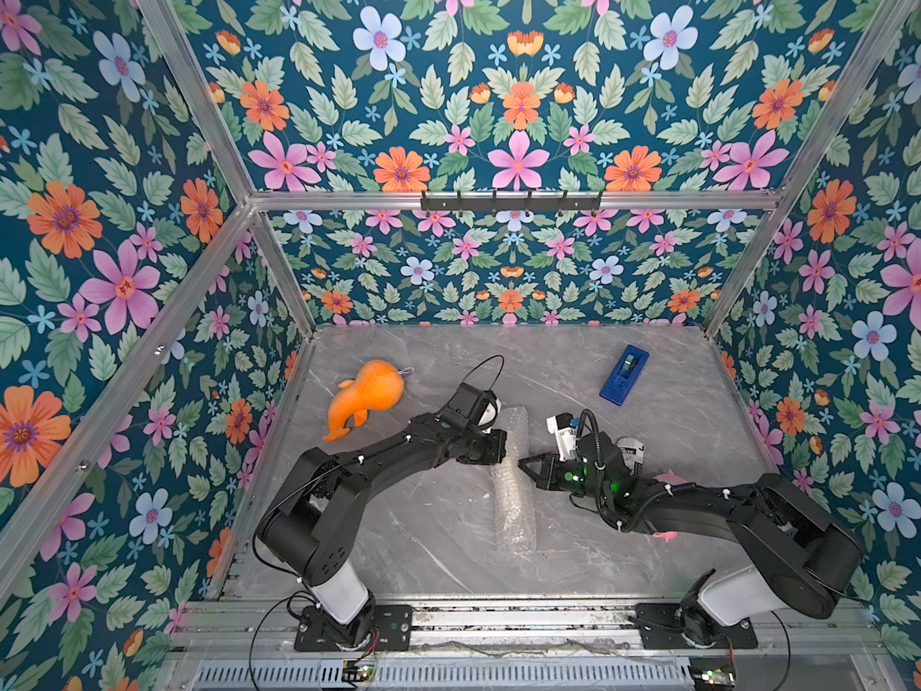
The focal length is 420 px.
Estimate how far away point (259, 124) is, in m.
0.837
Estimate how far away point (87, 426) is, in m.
0.569
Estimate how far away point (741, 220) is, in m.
1.009
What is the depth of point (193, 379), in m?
0.804
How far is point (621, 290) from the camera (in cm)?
117.3
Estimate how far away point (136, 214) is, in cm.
67.7
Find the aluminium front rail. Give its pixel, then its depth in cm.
(609, 629), 76.5 cm
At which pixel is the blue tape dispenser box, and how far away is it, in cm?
(616, 389), 102.5 cm
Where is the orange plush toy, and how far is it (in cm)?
(378, 385), 99.9 cm
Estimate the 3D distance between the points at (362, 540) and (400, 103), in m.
0.862
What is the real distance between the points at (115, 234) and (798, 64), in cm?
118.6
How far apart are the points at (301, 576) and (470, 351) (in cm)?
78.6
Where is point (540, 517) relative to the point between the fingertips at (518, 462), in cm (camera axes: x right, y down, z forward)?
4.7, 11.9, 2.2
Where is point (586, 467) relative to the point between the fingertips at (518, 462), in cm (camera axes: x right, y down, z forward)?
10.2, -2.9, -16.1
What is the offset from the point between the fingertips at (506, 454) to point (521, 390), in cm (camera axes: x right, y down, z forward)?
4.8, -12.4, 20.5
